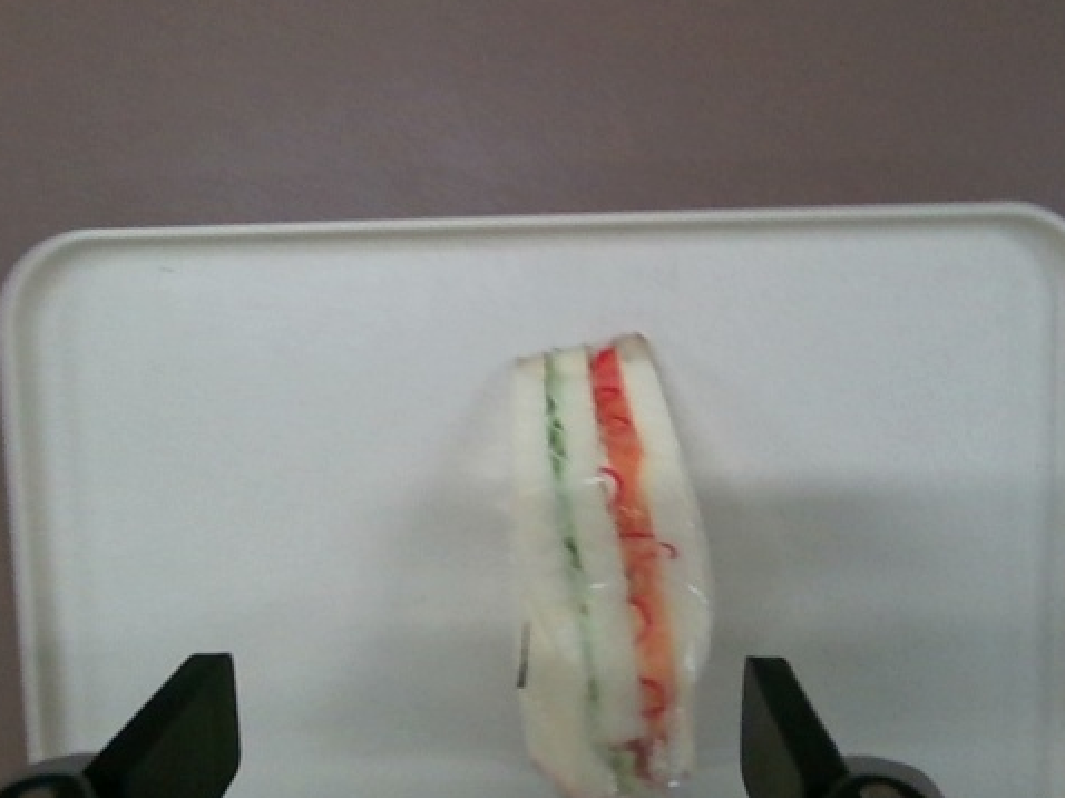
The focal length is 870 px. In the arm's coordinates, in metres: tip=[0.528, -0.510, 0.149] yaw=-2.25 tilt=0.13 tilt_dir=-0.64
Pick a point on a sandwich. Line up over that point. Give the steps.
Sandwich: pixel (600, 594)
Where the gripper would land: (520, 557)
Error right in the picture ≈ 0.023 m
Error up in the picture ≈ -0.007 m
Picture right, in the arm's axes = (cos(yaw), sin(yaw)) = (cos(-2.25), sin(-2.25)) = (-0.628, -0.778)
Picture up, in the arm's axes = (-sin(yaw), cos(yaw)) = (0.778, -0.628)
Move = error right · picture right + error up · picture up = 0.023 · (-0.628, -0.778) + (-0.007) · (0.778, -0.628) = (-0.020, -0.013) m
New position = tip + move = (0.528, -0.510) + (-0.020, -0.013) = (0.508, -0.523) m
Distance to move = √((-0.020)² + (-0.013)²) = 0.024 m
Lined up before the move (within 0.02 m)? 0.024 ≥ 0.02, so no
